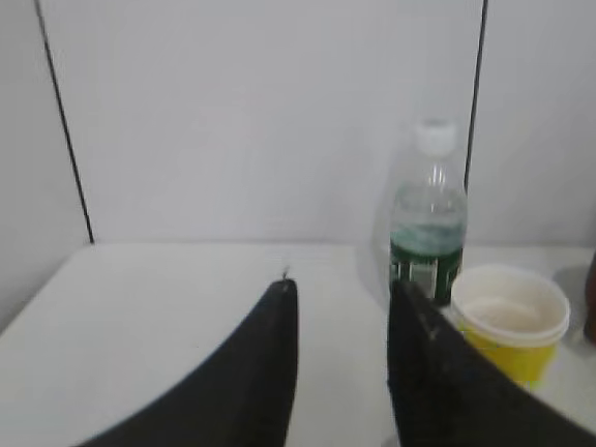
[request] To close the horizontal gap between the yellow cup and the gripper by moving only the gripper, should it be shifted left or right?
[reply] Right
[request] Relative to the yellow cup, is a leftward gripper move in the camera view a move toward or away from it?
[reply] Away from
